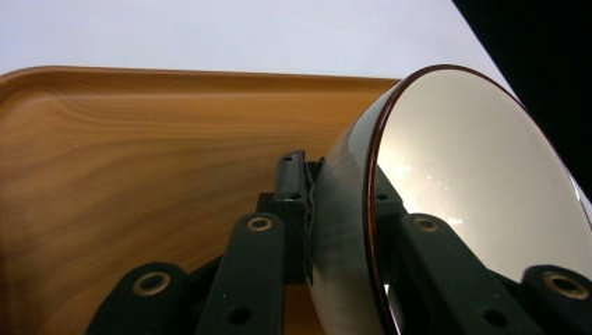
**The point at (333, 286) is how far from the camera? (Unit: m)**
0.082 m from the camera.

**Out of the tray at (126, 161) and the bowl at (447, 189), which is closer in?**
The tray is closer.

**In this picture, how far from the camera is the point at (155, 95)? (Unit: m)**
Its depth is about 0.161 m.

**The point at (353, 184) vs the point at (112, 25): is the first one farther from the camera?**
no

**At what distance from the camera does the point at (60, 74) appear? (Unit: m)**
Around 0.133 m.

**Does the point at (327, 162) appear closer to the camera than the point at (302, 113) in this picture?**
yes

